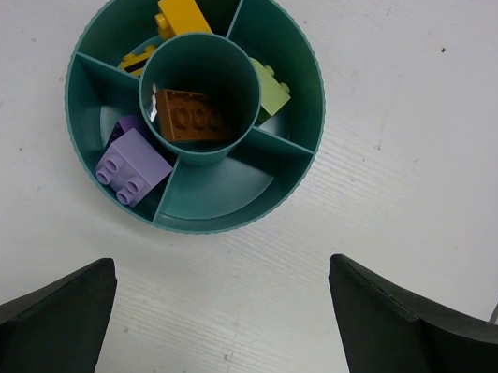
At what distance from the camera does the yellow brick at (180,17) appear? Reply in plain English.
The yellow brick at (180,17) sits about 208 mm away.
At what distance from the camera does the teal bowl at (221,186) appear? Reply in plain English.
The teal bowl sits about 285 mm away.
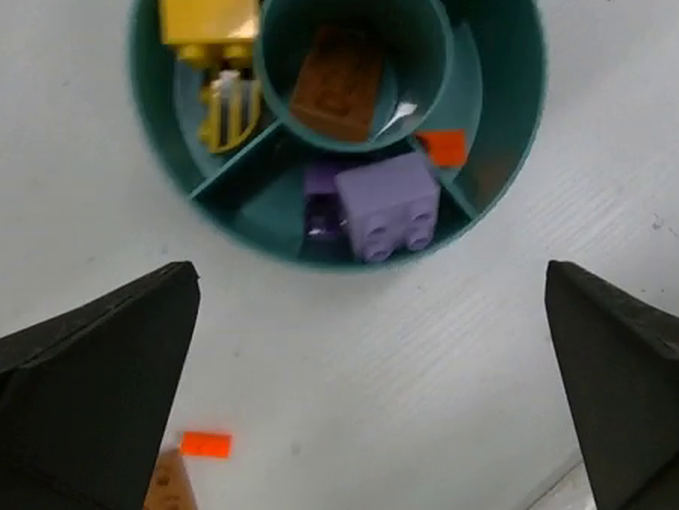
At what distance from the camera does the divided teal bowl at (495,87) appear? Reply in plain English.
The divided teal bowl at (495,87) sits about 269 mm away.
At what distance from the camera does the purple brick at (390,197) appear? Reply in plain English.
The purple brick at (390,197) sits about 200 mm away.
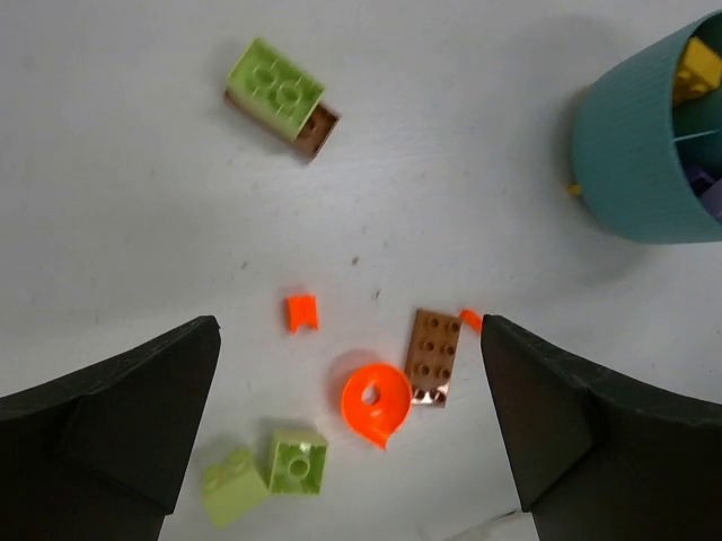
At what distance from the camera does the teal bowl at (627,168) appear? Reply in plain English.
The teal bowl at (627,168) sits about 284 mm away.
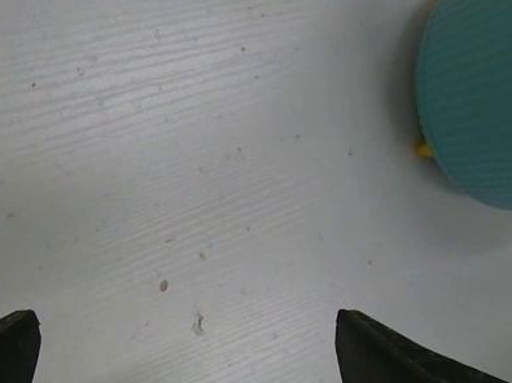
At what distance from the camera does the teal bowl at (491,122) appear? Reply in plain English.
The teal bowl sits about 241 mm away.
